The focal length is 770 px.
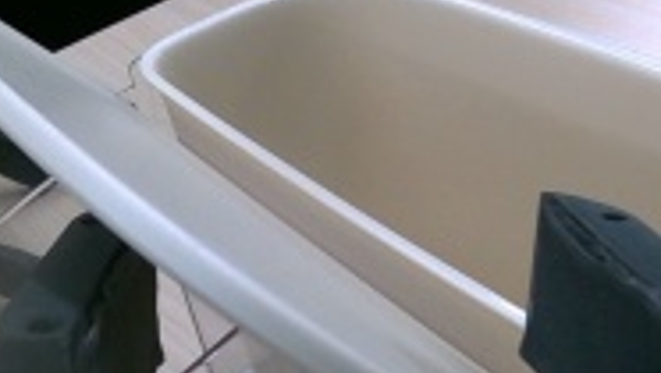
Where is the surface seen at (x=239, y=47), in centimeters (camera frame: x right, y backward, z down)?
(-2.6, -22.3, -4.0)

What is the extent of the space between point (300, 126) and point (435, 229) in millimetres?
53

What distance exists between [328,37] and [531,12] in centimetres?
29.2

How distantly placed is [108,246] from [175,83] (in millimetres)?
132

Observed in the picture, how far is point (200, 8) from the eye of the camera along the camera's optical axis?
55.4cm

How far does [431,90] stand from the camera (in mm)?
224

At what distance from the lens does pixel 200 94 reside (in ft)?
0.715

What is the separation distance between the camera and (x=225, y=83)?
22.3 centimetres

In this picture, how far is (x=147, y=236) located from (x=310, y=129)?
173mm

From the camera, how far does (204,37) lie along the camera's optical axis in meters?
0.215

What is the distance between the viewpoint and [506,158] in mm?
214

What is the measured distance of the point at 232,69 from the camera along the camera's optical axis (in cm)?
22.3

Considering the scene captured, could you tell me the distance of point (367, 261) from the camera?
15.2 centimetres

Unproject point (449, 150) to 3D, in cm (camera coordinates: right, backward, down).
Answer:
(3.4, -22.8, -1.0)

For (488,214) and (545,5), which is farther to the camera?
(545,5)

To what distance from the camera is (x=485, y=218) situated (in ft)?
0.750

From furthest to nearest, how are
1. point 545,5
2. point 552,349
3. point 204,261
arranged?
1. point 545,5
2. point 552,349
3. point 204,261

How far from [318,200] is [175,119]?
2.44 inches

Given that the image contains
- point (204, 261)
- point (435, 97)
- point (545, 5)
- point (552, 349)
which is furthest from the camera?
point (545, 5)

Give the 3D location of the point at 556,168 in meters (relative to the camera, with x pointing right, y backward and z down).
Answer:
(0.057, -0.202, -0.004)

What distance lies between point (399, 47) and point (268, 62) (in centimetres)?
3.9

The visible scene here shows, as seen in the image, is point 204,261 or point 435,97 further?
point 435,97

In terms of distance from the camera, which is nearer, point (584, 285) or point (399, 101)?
point (584, 285)
